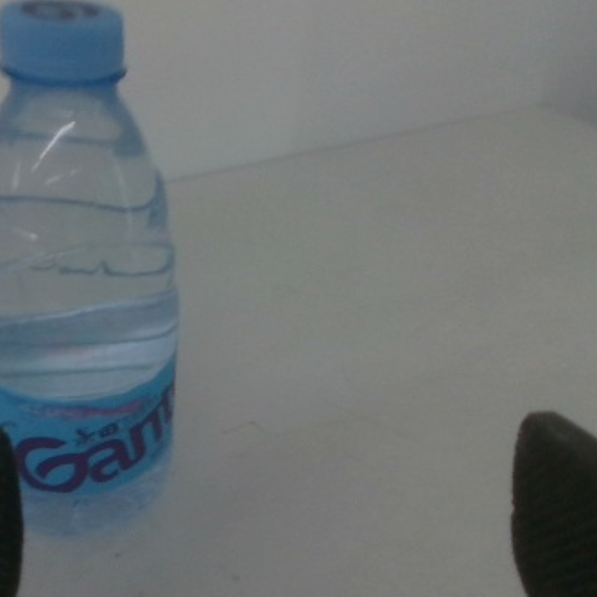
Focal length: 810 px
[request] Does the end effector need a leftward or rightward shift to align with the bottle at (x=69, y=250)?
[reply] left
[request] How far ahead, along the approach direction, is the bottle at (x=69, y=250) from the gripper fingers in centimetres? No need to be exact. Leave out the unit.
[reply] 9
